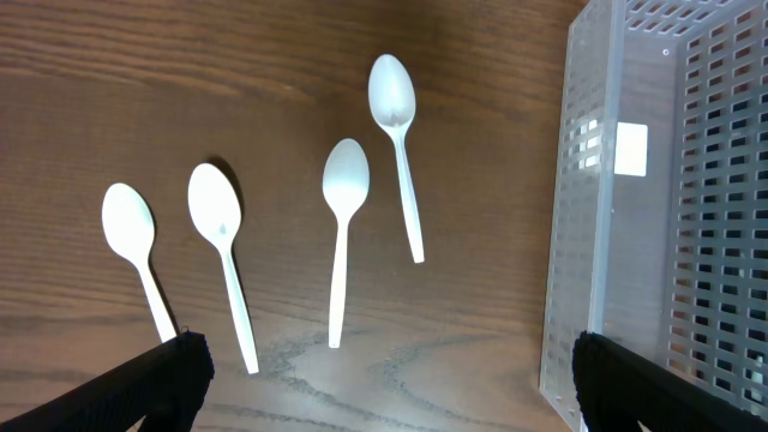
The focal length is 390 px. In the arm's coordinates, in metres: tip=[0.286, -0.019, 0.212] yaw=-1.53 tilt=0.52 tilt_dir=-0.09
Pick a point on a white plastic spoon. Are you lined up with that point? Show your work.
White plastic spoon: at (214, 205)
Spot straight below the gripper: (363, 275)
Error right in the image ~ -0.119 m
Error up in the image ~ 0.054 m
Image right, in the arm's axes = (cos(yaw), sin(yaw)) = (cos(-1.53), sin(-1.53)) = (0.041, -0.999)
Image up, in the arm's axes = (-sin(yaw), cos(yaw)) = (0.999, 0.041)
Move = error right * image right + error up * image up = -0.119 * (0.041, -0.999) + 0.054 * (0.999, 0.041) = (0.049, 0.121) m
New position = tip + move = (0.286, -0.019) + (0.049, 0.121) = (0.335, 0.102) m
Distance to move = sqrt(0.049**2 + 0.121**2) = 0.131 m
Lined up (within 0.02 m)? 0.131 >= 0.02, so no
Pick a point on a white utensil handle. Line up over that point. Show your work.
White utensil handle: at (244, 330)
Spot straight below the gripper: (363, 275)
Error right in the image ~ -0.095 m
Error up in the image ~ -0.044 m
Image right, in the arm's axes = (cos(yaw), sin(yaw)) = (cos(-1.53), sin(-1.53)) = (0.041, -0.999)
Image up, in the arm's axes = (-sin(yaw), cos(yaw)) = (0.999, 0.041)
Move = error right * image right + error up * image up = -0.095 * (0.041, -0.999) + (-0.044) * (0.999, 0.041) = (-0.048, 0.093) m
New position = tip + move = (0.286, -0.019) + (-0.048, 0.093) = (0.238, 0.074) m
Distance to move = sqrt((-0.048)**2 + 0.093**2) = 0.105 m
Lined up before moving (within 0.02 m)? 0.105 >= 0.02, so no
